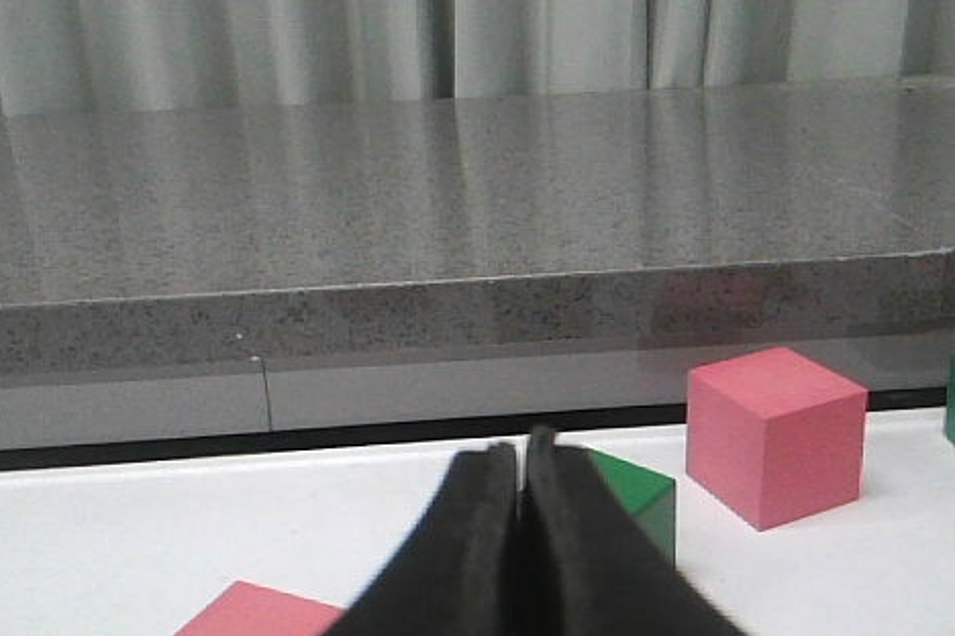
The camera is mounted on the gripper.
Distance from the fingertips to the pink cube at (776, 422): thirty-six centimetres.
